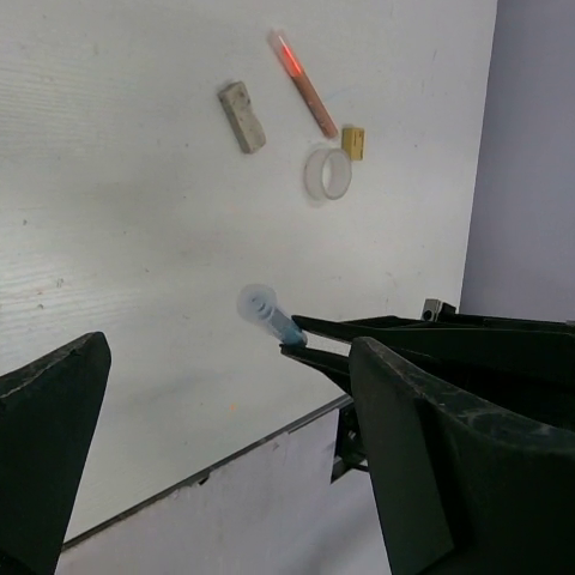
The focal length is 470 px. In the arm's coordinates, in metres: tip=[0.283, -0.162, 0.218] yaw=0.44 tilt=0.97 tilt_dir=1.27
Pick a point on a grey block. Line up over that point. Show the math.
Grey block: at (235, 101)
Where the gripper would land: (10, 267)
Offset right in the image ~ 0.172 m
Offset up in the image ~ 0.111 m
Image right, in the arm's axes = (cos(yaw), sin(yaw)) = (cos(0.44), sin(0.44)) = (0.905, 0.426)
Image up, in the arm's axes = (-sin(yaw), cos(yaw)) = (-0.426, 0.905)
Move = offset right * image right + offset up * image up = 0.172 * (0.905, 0.426) + 0.111 * (-0.426, 0.905) = (0.108, 0.174) m
Target = tip + move = (0.283, -0.162) + (0.108, 0.174) = (0.391, 0.012) m
Length of the move = sqrt(0.108**2 + 0.174**2) = 0.205 m
Already lined up (within 0.02 m)? 0.205 >= 0.02, so no
